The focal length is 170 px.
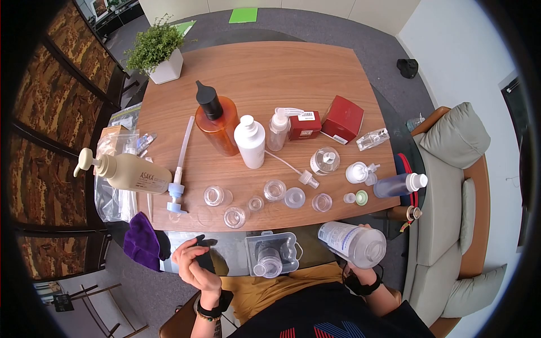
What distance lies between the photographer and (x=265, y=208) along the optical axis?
0.361 m

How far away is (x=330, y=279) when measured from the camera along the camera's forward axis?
487 mm

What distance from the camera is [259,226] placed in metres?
0.354

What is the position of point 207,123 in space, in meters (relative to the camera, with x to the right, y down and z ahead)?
(-0.097, -0.071, 0.249)

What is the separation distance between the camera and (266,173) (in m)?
0.376

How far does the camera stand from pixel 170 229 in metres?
0.337

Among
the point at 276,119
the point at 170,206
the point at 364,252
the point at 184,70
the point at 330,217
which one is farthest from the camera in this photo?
the point at 184,70

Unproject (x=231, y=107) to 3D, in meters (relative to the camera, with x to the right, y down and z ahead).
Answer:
(-0.061, -0.096, 0.254)

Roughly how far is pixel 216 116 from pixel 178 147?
0.200 m

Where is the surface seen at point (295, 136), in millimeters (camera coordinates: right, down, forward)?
(55, -69, 366)

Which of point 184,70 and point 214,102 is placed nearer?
point 214,102

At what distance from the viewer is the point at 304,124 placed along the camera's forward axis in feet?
1.113

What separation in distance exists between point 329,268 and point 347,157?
0.418 m

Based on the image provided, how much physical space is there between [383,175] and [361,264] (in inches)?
11.89

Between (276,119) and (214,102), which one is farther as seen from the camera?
(276,119)

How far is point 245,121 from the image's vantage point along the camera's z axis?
19.7cm

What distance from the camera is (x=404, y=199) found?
380mm

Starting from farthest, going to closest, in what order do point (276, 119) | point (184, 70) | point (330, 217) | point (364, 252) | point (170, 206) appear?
point (184, 70)
point (330, 217)
point (170, 206)
point (276, 119)
point (364, 252)

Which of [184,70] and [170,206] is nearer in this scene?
[170,206]

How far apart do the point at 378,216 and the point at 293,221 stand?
10.40 inches

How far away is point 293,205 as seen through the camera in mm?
281

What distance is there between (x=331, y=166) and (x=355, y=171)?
0.073 meters

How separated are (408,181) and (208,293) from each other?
476 millimetres
